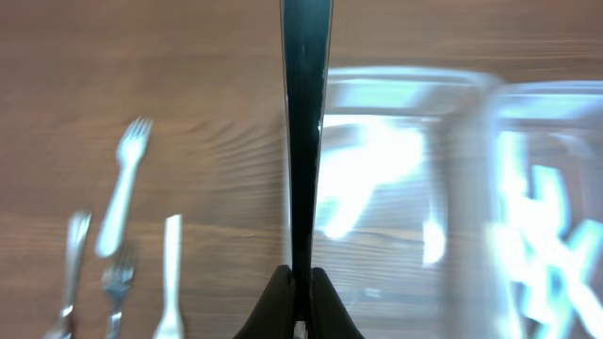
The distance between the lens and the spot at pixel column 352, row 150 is 362 mm.
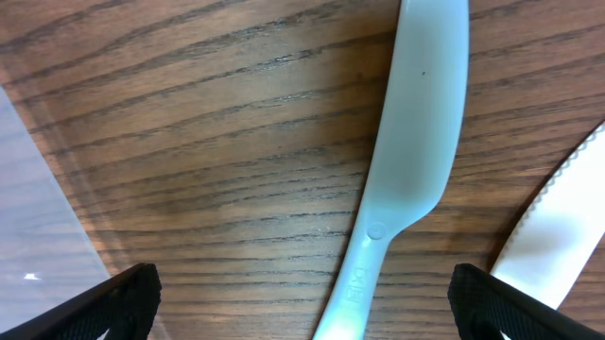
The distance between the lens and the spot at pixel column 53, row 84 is 95 mm.
